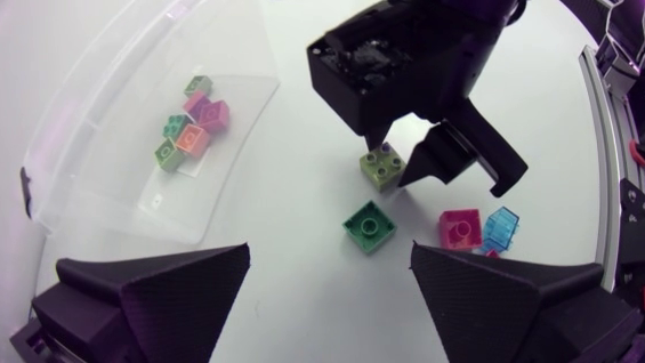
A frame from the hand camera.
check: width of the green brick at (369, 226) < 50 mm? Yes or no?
Yes.
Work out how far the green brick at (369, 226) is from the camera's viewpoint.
Around 20.7 cm.
